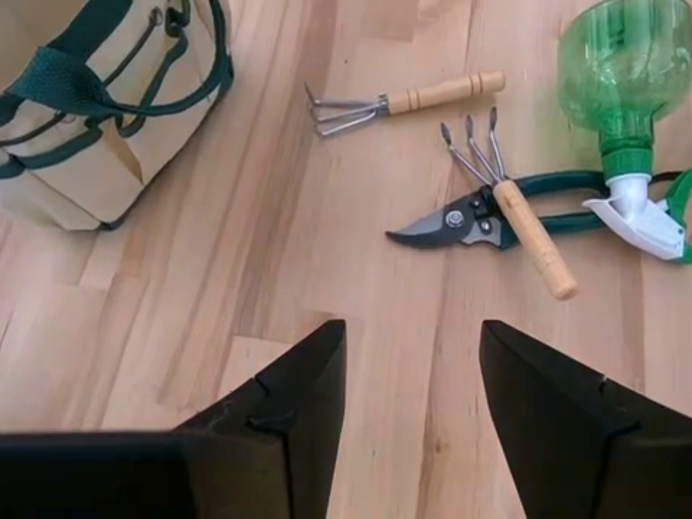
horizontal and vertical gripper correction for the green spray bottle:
Right: 6 inches; up: 3 inches.
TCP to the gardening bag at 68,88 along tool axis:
5 inches.
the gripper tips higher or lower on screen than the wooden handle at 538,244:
Lower.
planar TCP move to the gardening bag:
Left: 6 inches; up: 2 inches.
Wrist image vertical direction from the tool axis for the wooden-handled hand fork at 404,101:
Up.
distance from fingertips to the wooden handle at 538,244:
8 inches.
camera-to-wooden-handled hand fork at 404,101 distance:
14 inches.
